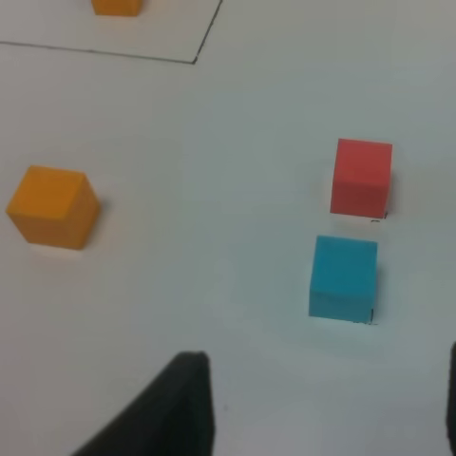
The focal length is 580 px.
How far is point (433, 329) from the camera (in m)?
0.393
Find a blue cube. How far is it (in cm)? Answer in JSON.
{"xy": [343, 276], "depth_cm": 36.9}
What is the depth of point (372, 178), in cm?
41.0
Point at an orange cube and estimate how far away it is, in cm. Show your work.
Location: (52, 206)
Endpoints: (47, 245), (59, 169)
Apparent size = √((59 - 47)² + (245 - 169)²) = 77 px
Actual size ≈ 5.5 cm
Distance = focal length × actual size / apparent size = 580 × 5.5 / 77 = 41.4 cm
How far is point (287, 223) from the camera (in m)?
0.437
